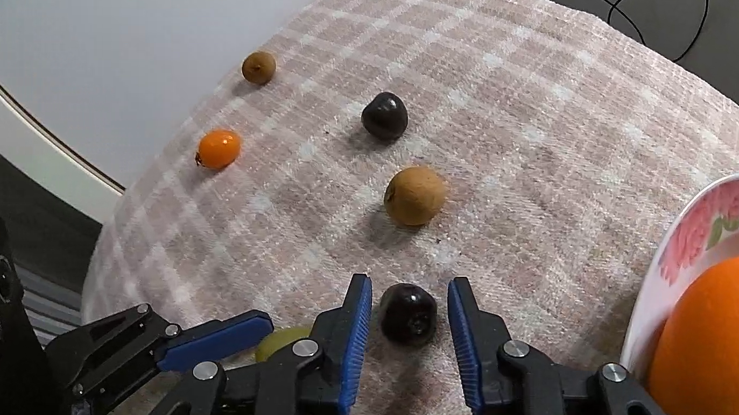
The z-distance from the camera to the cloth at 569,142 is 6.1 in.
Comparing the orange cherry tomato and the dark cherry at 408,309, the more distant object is the orange cherry tomato.
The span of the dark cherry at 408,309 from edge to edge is 0.9 in.
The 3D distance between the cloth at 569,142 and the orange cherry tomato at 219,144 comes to 8.1 in.
